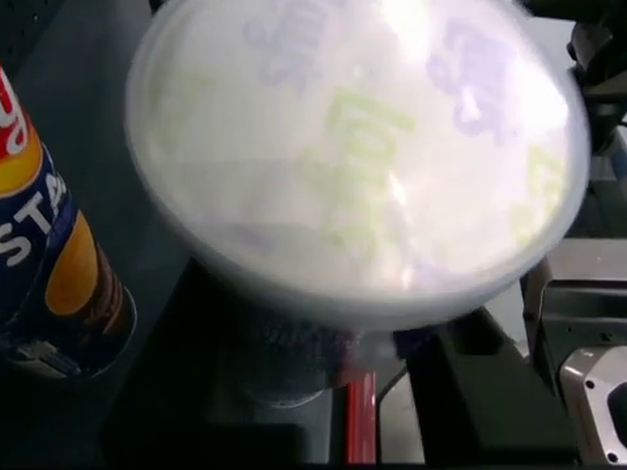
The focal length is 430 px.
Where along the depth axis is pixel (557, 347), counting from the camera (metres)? 0.443 m.
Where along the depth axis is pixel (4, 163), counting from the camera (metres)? 0.125 m.
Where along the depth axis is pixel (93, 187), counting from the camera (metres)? 0.304 m.
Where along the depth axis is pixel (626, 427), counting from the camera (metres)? 0.398 m.
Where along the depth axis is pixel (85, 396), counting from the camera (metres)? 0.233 m.
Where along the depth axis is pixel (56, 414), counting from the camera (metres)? 0.226 m.
